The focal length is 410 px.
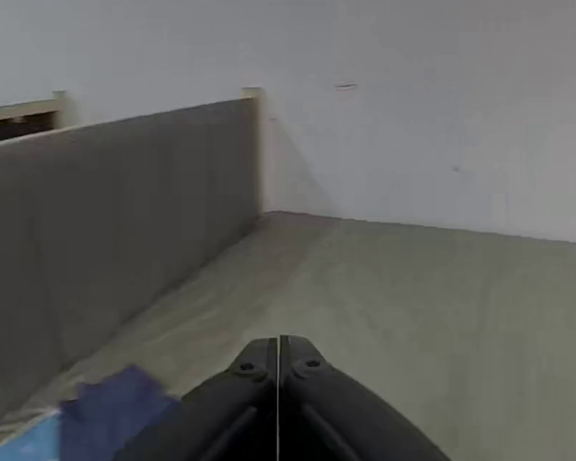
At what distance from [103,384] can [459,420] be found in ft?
1.640

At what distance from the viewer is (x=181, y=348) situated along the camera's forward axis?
652 mm

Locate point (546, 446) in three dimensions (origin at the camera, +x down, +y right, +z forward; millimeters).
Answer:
(292, 331, 425)

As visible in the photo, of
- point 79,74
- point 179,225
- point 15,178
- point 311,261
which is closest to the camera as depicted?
point 15,178

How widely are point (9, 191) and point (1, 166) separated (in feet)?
0.109

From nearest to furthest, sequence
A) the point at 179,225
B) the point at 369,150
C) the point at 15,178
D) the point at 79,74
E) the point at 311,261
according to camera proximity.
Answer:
1. the point at 15,178
2. the point at 179,225
3. the point at 311,261
4. the point at 369,150
5. the point at 79,74

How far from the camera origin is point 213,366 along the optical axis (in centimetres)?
61.1

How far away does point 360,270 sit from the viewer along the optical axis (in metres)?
0.917

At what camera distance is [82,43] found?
133.7 centimetres

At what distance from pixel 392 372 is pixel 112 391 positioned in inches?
16.25

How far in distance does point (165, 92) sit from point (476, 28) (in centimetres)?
99.5

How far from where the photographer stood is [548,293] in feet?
2.549

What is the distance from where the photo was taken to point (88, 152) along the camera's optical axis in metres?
0.573

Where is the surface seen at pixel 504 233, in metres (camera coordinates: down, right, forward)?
(0.024, 0.624, 1.092)

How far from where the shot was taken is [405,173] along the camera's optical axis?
113.4cm

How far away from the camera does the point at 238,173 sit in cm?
107.4

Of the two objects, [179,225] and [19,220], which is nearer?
[19,220]

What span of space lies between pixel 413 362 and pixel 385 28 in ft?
2.788

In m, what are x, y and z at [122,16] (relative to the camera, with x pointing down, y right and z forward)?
(-0.747, -0.590, 1.241)

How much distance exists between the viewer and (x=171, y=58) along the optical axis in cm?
123.7

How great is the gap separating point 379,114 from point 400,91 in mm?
90

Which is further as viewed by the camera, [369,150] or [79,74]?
[79,74]
